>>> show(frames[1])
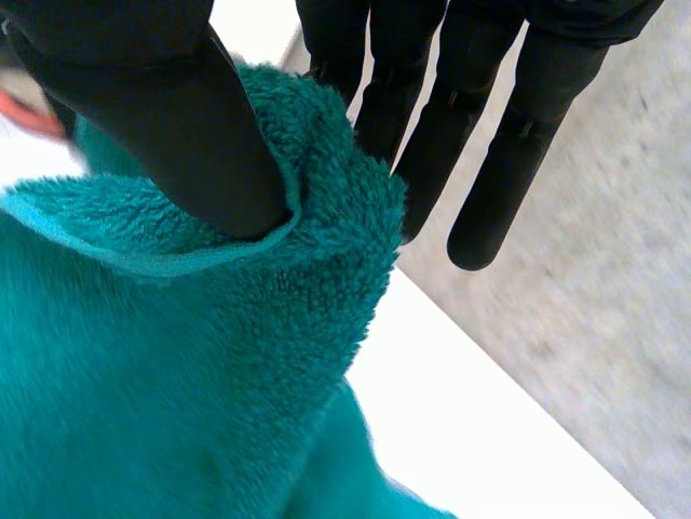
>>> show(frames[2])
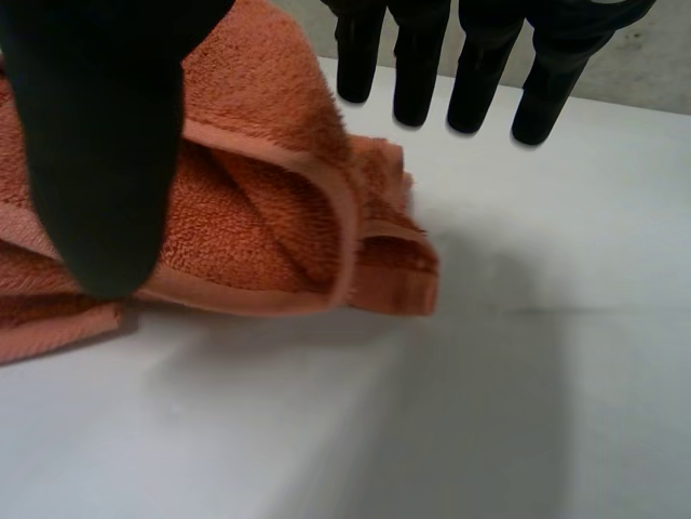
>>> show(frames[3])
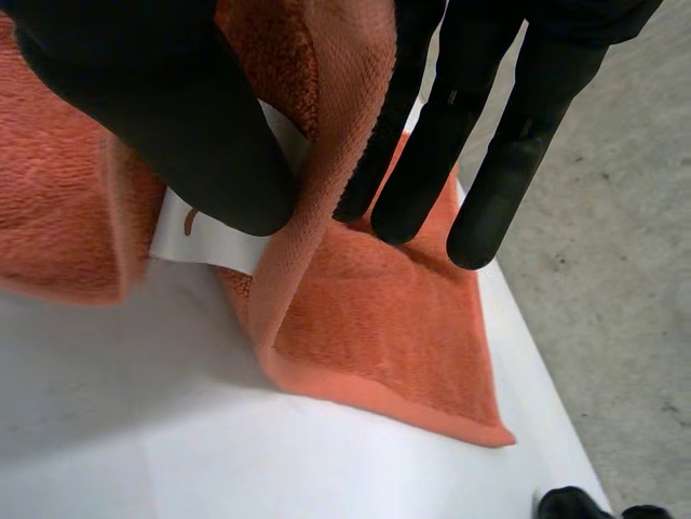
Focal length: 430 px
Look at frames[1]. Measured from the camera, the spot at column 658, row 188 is 572 millimeters away.
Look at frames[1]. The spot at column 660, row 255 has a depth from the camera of 573 millimeters.
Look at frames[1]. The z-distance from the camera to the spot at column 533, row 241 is 665 millimeters.
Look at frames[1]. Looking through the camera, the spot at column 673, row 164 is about 562 millimeters away.
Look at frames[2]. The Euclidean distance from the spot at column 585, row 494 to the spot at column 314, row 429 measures 71 millimeters.
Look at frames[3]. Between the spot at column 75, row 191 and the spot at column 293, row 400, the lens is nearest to the spot at column 75, row 191.
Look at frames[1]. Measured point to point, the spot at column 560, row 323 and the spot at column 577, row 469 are 201 millimeters apart.
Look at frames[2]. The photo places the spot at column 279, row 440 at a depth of 119 millimeters.
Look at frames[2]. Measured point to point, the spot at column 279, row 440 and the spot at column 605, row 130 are 427 millimeters apart.
